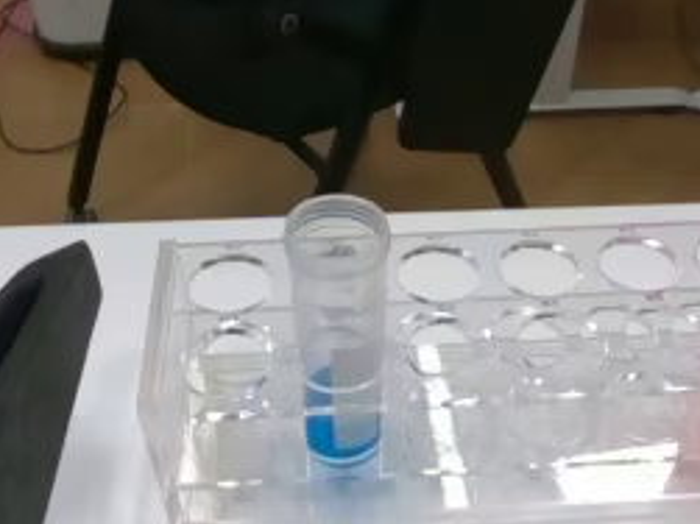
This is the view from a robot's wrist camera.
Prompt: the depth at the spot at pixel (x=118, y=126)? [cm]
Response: The camera is 175.6 cm from the spot at pixel (x=118, y=126).

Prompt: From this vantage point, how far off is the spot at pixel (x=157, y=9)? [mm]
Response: I'd estimate 1037 mm.

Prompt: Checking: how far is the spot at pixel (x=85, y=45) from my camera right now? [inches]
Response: Looks like 76.5 in.

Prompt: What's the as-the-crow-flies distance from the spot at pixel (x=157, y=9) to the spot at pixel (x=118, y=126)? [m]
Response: Around 0.753 m.

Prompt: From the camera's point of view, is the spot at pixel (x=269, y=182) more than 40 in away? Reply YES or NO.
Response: YES

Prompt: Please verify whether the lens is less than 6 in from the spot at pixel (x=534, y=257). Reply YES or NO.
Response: NO

